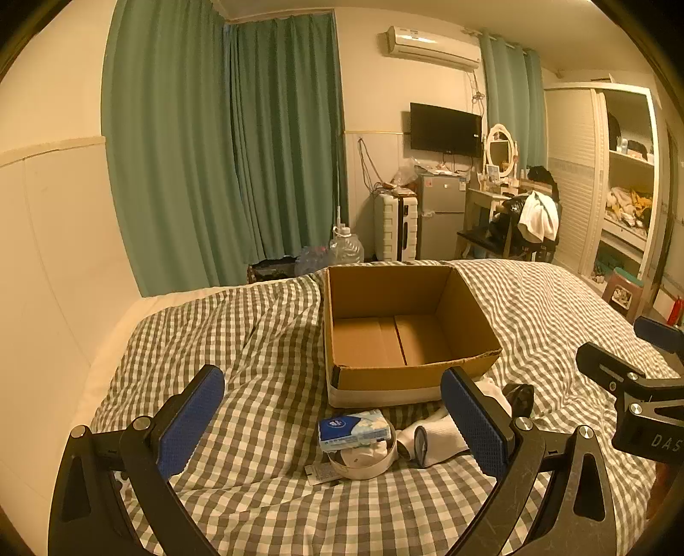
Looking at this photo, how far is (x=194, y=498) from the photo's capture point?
6.88 inches

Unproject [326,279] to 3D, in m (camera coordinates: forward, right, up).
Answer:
(0.376, -0.008, 0.019)

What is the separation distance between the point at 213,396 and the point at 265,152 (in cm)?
231.6

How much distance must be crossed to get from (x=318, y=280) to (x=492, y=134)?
246.1cm

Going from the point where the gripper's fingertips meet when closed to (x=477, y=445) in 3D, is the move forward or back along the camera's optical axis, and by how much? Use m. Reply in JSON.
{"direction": "back", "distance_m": 0.063}

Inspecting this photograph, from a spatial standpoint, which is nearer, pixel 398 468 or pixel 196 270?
pixel 398 468

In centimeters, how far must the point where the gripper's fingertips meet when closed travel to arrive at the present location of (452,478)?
20.0

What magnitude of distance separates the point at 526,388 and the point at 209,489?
1.334ft

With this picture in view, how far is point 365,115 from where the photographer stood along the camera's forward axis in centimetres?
185.7

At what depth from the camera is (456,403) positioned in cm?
8.7

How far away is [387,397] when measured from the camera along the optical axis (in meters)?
0.300

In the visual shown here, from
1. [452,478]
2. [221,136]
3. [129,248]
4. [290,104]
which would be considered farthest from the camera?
[290,104]

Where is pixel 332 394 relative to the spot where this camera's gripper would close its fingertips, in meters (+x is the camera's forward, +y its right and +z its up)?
(0.166, 0.001, -0.085)

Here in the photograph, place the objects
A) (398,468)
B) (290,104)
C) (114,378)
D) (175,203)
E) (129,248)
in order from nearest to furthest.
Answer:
(398,468), (114,378), (129,248), (175,203), (290,104)

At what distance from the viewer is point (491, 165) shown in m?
1.932

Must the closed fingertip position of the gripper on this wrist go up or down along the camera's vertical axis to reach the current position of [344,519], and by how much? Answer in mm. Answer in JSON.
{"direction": "down", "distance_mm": 160}

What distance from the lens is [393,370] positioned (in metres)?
0.265

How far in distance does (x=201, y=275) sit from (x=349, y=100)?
182.8 cm

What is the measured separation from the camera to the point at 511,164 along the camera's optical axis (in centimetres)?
193.2

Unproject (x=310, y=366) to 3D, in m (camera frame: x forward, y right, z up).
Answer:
(0.374, -0.032, -0.107)

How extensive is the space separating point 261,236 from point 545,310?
224.1 cm

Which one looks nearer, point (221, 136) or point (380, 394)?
point (380, 394)

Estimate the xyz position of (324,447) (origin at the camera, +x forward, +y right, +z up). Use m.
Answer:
(0.237, -0.008, -0.158)

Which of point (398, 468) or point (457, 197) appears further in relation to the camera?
point (457, 197)

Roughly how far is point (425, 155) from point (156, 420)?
8.110 feet

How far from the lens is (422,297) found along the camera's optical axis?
0.448 metres

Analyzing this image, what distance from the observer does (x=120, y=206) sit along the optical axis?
2.137ft
